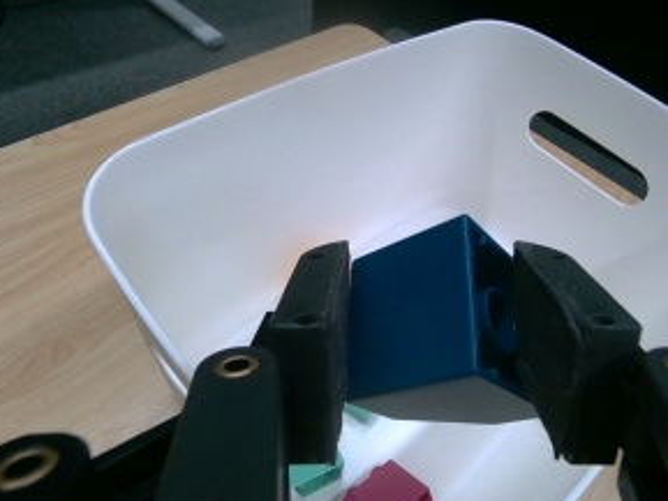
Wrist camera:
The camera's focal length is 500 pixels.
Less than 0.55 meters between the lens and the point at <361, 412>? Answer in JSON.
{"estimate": true}

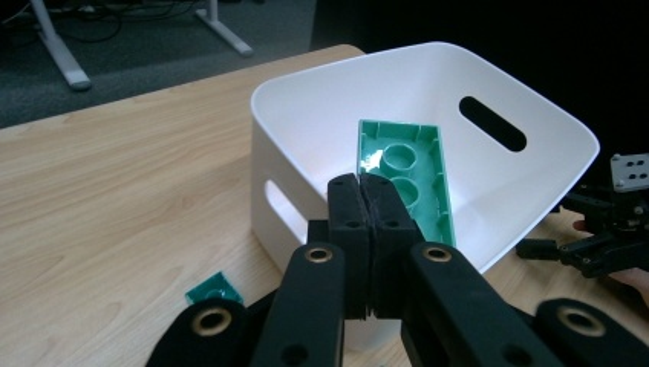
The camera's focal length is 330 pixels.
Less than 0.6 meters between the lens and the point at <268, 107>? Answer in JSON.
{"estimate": true}

